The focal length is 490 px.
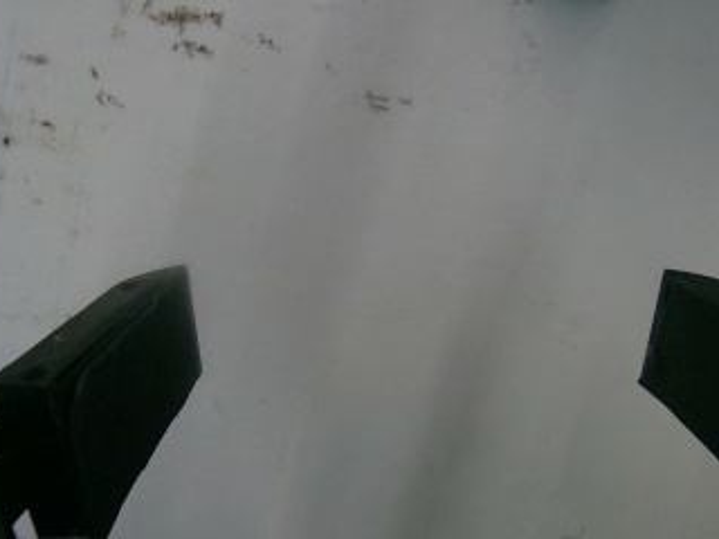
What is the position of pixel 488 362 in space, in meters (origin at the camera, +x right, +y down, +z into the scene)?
(0.045, 0.032, 0.167)

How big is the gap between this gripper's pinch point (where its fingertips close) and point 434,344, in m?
0.060

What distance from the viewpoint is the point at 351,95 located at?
169 mm

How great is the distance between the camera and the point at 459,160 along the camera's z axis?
6.53 inches

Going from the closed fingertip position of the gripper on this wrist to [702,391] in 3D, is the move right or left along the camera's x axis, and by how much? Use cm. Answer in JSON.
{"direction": "right", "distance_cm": 4.2}

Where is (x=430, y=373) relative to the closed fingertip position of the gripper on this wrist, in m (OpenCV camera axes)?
(0.012, 0.029, 0.056)

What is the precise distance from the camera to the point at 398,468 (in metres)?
0.171

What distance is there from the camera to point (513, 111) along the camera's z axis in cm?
16.3

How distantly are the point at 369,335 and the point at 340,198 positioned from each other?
49 millimetres

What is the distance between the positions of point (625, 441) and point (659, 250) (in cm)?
6.6

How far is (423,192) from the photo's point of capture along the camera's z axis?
167mm

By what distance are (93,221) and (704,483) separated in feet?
0.765

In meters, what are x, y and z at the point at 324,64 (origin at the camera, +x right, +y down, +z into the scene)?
(-0.012, -0.071, 0.169)

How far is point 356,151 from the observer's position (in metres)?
0.169

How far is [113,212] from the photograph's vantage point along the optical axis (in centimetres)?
17.8

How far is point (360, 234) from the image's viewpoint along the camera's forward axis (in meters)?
0.170

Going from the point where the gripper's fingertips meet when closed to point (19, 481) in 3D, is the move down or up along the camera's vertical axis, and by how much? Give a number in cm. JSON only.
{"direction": "down", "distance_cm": 2.0}

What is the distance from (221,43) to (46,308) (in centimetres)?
11.6

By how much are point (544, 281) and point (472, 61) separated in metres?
0.079

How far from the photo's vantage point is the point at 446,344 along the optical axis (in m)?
0.168

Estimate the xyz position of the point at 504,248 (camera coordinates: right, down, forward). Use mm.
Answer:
(49, -7, 165)

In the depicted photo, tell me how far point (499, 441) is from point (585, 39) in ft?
0.458
